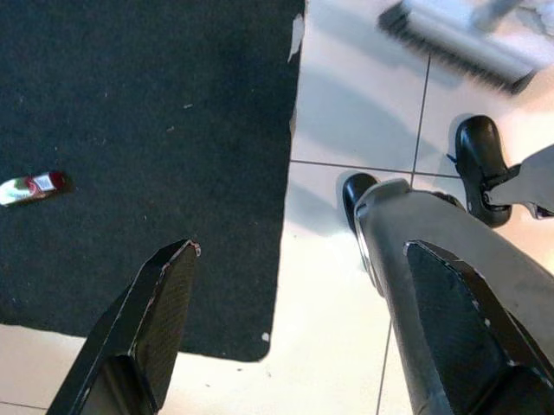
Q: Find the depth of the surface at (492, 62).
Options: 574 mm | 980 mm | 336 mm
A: 574 mm
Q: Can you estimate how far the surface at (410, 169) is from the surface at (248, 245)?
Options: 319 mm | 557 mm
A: 319 mm
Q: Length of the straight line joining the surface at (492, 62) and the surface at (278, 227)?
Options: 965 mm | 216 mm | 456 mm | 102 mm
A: 456 mm
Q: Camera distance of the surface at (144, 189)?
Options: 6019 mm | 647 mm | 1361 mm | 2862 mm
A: 647 mm
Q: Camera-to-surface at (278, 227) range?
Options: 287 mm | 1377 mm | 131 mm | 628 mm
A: 628 mm
